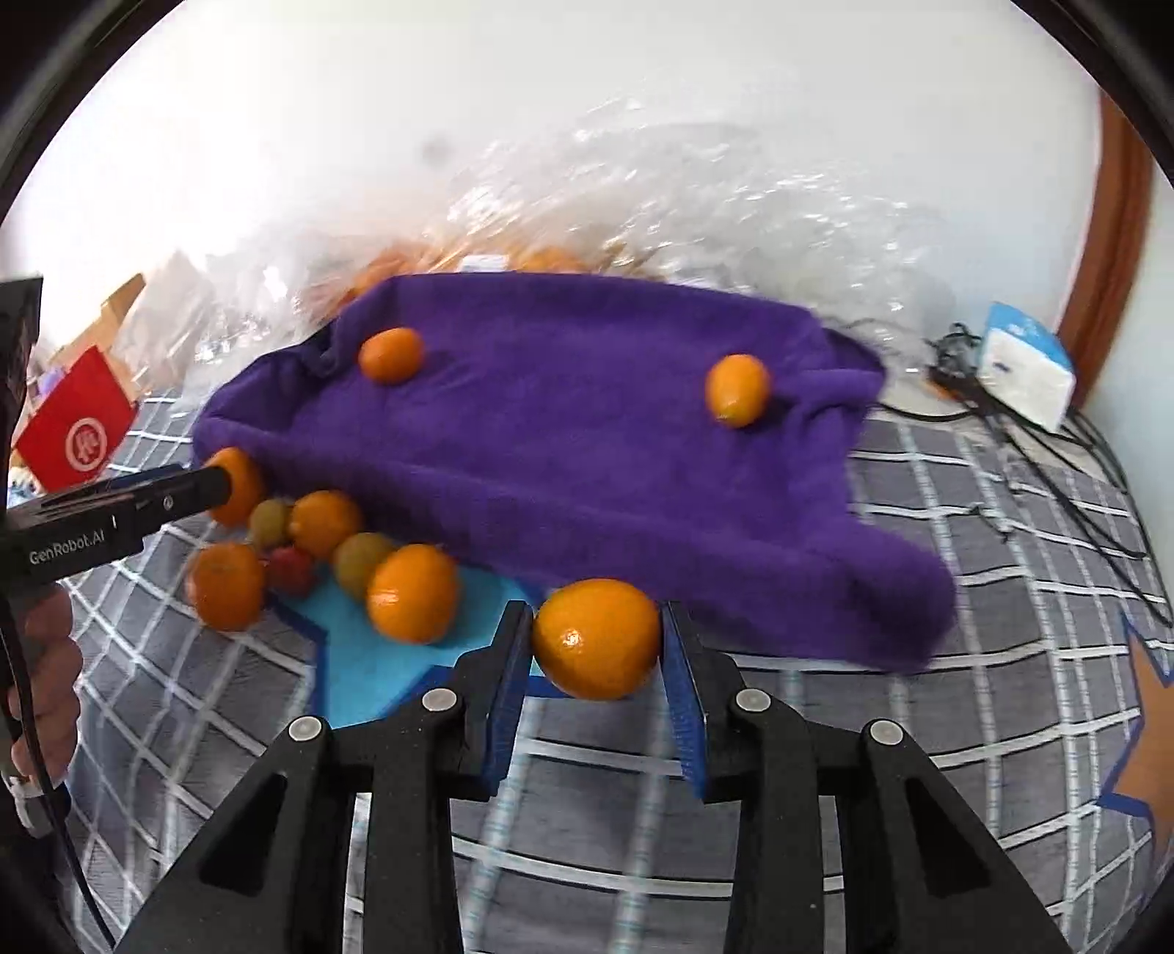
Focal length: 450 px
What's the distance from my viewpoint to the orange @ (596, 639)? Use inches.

Looks like 3.8 in.

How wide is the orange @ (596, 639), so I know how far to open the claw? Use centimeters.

3.1 cm

